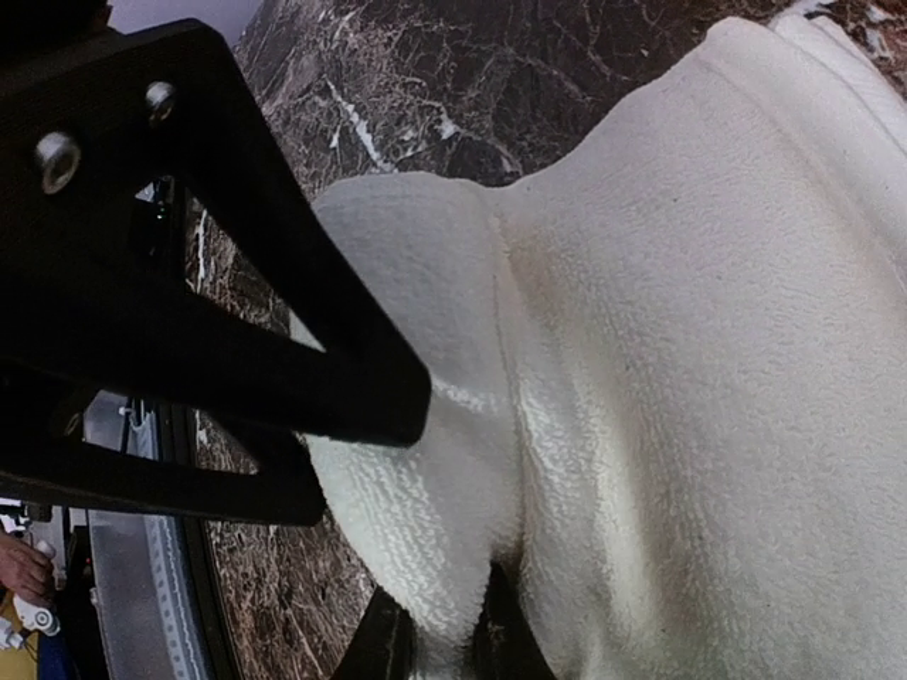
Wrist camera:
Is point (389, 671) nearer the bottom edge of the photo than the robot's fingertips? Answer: yes
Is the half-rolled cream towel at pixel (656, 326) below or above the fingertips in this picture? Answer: above
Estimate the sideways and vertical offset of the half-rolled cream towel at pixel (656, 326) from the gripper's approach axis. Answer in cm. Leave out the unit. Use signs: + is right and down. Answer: 4.0, -5.3
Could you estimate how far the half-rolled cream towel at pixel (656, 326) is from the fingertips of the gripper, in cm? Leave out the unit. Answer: 6.8
